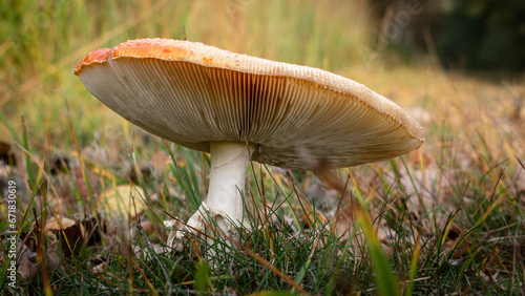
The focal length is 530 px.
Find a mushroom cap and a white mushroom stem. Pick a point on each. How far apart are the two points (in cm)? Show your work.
Mushroom cap: at (247, 105), depth: about 22.9 cm
White mushroom stem: at (225, 185), depth: about 25.9 cm
Offset in the image plane: about 3.8 cm
Depth offset = 25.9 - 22.9 = 3.0 cm
Distance = sqrt(offset in the image plane^2 + depth offset^2) = sqrt(3.8^2 + 3.0^2) = 4.8 cm
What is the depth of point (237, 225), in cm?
25.7
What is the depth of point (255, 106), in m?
0.225
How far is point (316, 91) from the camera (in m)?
0.206
